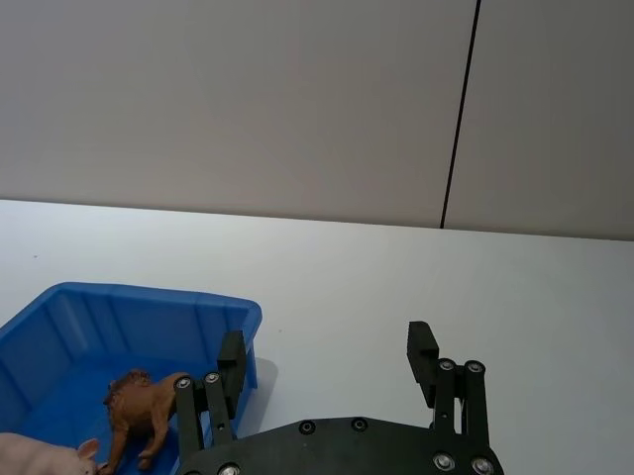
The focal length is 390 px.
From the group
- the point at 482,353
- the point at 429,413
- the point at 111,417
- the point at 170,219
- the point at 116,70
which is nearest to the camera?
the point at 111,417

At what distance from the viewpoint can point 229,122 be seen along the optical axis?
0.50 m

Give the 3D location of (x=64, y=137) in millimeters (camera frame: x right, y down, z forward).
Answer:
(-355, -143, 548)

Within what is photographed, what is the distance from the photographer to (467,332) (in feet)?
1.19

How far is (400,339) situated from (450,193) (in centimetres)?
22.8

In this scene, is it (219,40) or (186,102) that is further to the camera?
(186,102)

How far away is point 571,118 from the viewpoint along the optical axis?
1.412 ft

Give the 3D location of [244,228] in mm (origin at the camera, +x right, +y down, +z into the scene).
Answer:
(-97, -13, 531)

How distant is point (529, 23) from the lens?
15.47 inches

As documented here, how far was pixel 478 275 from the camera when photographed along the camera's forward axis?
43.6cm

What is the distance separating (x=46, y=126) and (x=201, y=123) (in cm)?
23.2

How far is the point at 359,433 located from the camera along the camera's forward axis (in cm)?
11.3

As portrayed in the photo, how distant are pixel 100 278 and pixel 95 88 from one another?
0.829ft

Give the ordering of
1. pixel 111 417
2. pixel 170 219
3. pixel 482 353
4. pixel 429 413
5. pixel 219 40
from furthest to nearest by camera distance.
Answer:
pixel 170 219 > pixel 219 40 > pixel 482 353 > pixel 429 413 > pixel 111 417

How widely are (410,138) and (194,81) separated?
27.5 centimetres

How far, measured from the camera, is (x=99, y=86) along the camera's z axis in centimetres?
50.2

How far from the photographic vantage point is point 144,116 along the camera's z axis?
20.26 inches

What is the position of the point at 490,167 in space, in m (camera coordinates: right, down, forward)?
(0.214, -0.086, 0.474)

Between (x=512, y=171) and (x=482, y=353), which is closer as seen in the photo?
(x=482, y=353)

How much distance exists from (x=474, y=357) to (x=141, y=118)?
48.8cm

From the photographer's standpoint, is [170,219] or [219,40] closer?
[219,40]

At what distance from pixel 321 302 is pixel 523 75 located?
0.33 metres

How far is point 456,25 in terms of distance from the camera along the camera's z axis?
40.5 cm
